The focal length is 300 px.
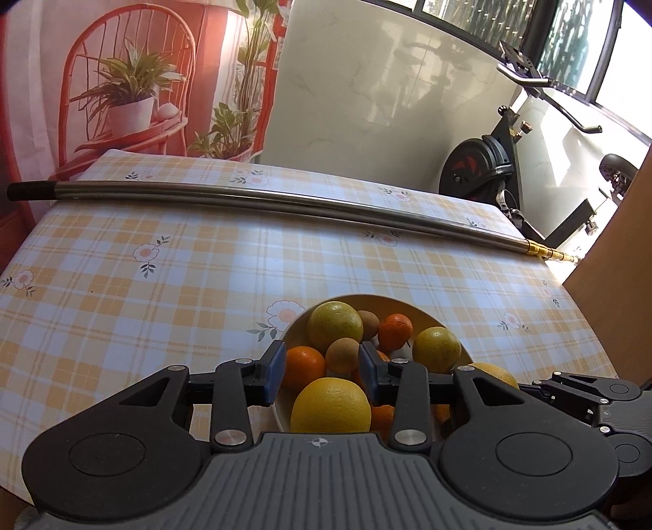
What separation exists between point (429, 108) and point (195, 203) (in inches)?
56.80

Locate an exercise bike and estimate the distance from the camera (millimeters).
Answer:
[489,163], 1118 millimeters

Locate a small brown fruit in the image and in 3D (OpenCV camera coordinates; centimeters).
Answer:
(342,356), at (1.7, 5.9, 22.0)

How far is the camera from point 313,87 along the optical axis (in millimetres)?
1216

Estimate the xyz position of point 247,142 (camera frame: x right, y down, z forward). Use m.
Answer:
(-0.282, -0.526, 1.092)

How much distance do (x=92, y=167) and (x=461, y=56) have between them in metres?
1.64

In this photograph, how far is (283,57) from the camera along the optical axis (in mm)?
1090

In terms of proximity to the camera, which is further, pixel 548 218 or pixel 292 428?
pixel 548 218

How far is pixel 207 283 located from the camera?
298 mm

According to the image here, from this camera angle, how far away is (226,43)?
27.14 inches

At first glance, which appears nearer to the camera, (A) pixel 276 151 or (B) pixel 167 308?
(B) pixel 167 308

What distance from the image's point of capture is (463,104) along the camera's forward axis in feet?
4.34

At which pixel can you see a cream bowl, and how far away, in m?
(404, 307), 0.301 m

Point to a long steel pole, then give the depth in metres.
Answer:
(285, 202), 0.403 metres

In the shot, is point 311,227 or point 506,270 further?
point 506,270

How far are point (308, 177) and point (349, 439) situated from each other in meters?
0.51

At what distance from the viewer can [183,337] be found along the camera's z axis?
247 millimetres

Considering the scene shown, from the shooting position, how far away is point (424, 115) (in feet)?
4.49

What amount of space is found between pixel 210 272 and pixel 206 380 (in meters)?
0.23

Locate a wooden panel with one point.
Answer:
(620, 285)

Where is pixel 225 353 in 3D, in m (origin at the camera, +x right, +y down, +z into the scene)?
(-0.081, 0.066, 0.248)

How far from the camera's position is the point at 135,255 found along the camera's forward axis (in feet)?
0.98
